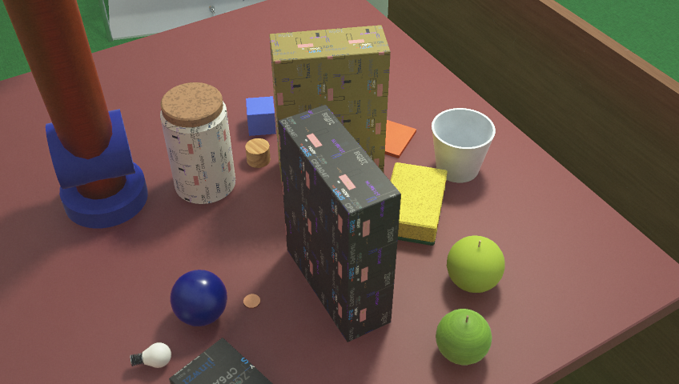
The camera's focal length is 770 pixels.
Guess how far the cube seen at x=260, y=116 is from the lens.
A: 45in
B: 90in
A
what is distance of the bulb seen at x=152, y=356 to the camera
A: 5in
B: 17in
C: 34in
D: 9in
C
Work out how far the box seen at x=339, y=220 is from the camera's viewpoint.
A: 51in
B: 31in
B
